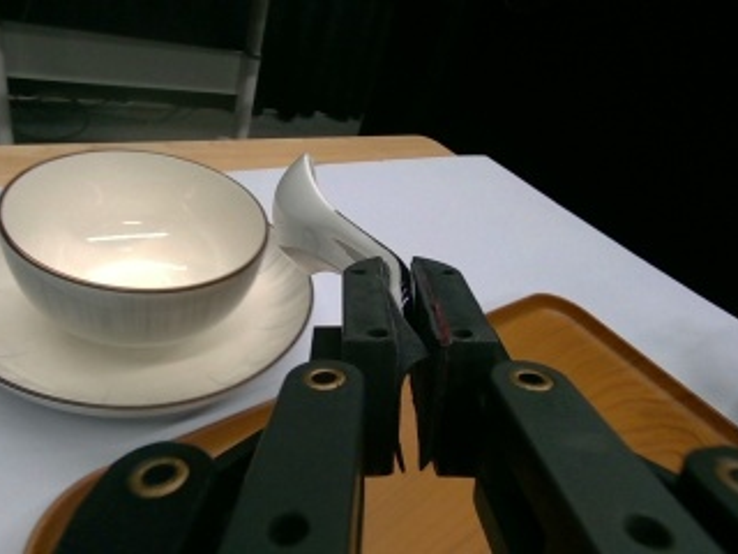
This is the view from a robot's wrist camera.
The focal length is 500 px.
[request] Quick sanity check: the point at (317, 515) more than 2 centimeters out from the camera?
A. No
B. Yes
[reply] B
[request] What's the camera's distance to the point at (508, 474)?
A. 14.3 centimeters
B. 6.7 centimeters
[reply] B
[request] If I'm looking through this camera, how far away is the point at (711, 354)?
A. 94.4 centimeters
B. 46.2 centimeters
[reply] B
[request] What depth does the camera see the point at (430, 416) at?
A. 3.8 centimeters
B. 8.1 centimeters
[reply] B
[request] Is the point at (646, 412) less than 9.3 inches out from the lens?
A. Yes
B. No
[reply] B
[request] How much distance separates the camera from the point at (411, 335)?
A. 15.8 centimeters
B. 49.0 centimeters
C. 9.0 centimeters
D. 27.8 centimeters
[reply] C
